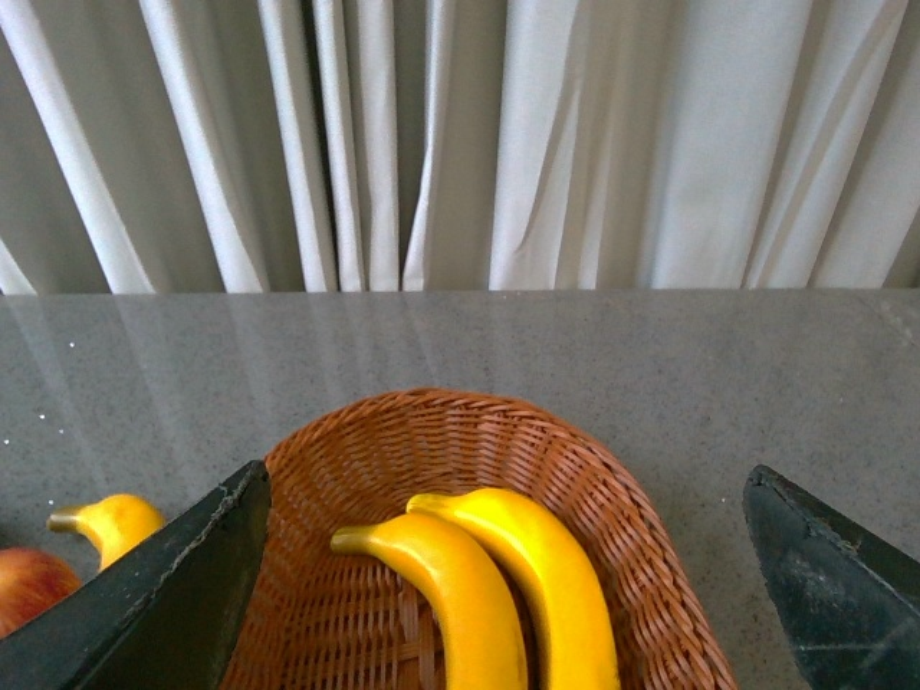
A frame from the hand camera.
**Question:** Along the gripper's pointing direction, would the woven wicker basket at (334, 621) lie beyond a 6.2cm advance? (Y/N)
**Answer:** Y

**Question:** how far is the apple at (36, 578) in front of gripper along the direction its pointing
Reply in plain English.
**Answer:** The axial distance from the jaws to the apple at (36, 578) is 10.9cm.

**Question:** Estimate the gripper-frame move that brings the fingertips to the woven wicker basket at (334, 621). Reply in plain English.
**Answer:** The TCP reaches the woven wicker basket at (334, 621) after a tool-frame translation of 7.8cm left, 21.7cm down and 12.2cm forward.

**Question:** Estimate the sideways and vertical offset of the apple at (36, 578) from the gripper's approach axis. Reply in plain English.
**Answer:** The in-plane displacement from the gripper axis to the apple at (36, 578) amounts to 21.7cm left and 16.6cm down.

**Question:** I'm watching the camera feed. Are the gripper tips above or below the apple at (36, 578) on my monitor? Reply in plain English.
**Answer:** In the frame, the gripper tips are above the apple at (36, 578).

